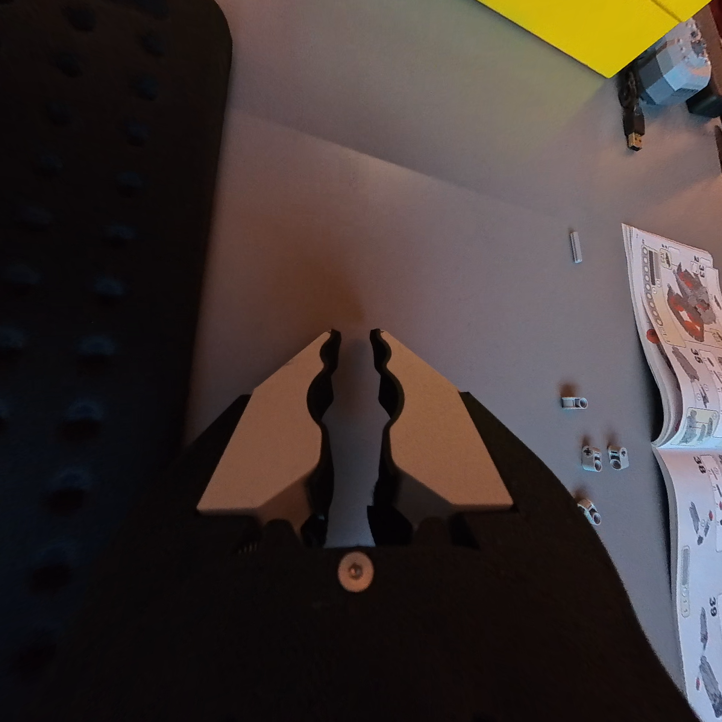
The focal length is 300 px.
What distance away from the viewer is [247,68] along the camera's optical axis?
16.0cm

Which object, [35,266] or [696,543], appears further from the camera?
[696,543]

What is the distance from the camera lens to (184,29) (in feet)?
0.43

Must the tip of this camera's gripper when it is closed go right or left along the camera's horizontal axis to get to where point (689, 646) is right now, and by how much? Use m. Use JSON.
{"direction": "right", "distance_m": 0.226}

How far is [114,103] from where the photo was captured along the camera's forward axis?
11.7 cm

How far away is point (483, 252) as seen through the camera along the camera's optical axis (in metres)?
0.20

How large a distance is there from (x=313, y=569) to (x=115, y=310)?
11.1cm

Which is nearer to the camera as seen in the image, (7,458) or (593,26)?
(7,458)

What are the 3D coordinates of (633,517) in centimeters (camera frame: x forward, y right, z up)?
(21.0, 18.8, -10.9)

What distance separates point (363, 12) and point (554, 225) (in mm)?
191

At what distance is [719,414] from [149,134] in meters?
0.39

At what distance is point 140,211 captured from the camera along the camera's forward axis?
11.5cm

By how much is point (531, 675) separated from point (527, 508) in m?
0.03

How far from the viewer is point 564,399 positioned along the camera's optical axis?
200 mm

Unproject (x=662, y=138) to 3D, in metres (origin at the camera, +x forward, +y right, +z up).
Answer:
(0.303, 0.301, 0.223)

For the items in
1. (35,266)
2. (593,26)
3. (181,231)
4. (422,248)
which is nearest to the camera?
(35,266)

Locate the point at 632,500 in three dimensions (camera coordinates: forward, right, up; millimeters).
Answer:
(212, 190, -98)

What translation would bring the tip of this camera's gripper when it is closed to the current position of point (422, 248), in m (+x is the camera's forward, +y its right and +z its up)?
(0.030, 0.039, 0.055)

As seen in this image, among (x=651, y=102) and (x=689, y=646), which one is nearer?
(x=689, y=646)

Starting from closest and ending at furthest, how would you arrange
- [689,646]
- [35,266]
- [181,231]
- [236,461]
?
[236,461]
[35,266]
[181,231]
[689,646]

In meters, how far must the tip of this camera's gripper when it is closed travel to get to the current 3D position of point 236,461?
0.09

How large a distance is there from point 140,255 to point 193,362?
0.148ft

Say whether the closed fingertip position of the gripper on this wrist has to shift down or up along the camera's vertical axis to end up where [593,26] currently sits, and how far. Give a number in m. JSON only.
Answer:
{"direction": "up", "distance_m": 0.254}

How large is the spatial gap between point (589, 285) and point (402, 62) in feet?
0.67

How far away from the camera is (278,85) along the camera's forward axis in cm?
16.5

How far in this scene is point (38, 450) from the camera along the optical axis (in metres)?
0.09

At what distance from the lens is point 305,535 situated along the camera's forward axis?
135mm
